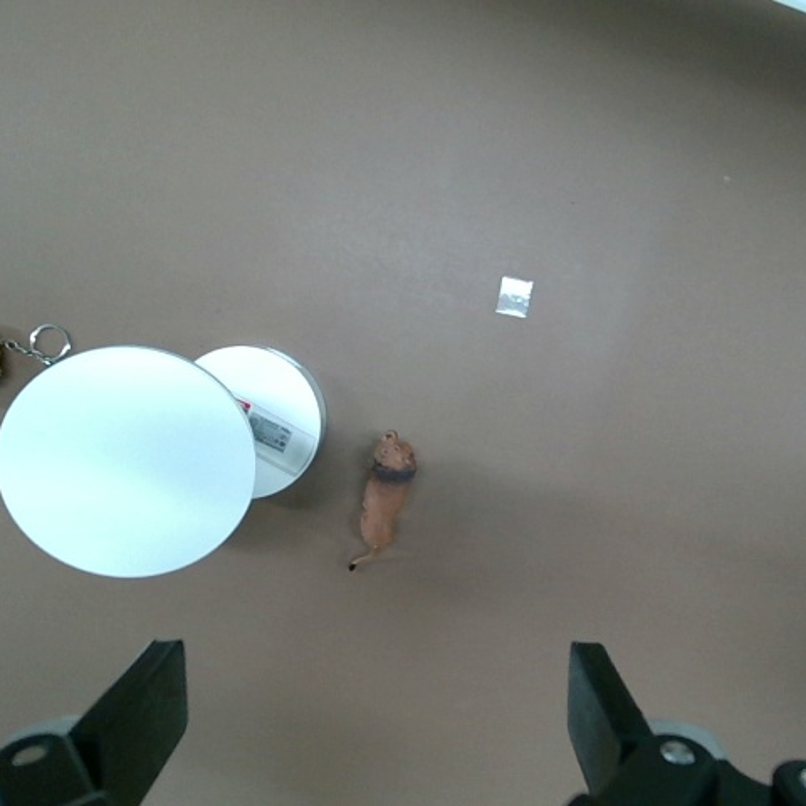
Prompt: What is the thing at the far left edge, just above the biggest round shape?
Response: It is a metal ring on a short chain, like a keyring, attached to something brown that is mostly cut off.

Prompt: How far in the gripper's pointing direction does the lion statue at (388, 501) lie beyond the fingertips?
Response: 360 millimeters from the fingertips.

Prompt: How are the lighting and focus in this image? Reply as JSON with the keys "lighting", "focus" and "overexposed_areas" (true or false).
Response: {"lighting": "indoor, fairly even but a bit dim, with soft shadows", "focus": "slightly soft", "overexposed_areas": true}

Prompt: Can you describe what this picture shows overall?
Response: A plain brownish-grey surface holds two round white objects on the left, a small tan animal figurine with a dark band around its neck near the middle, and a small shiny silver square in the upper right. A metal ring on a short chain is at the left edge. Two black gripper fingers reach in from the bottom corners.

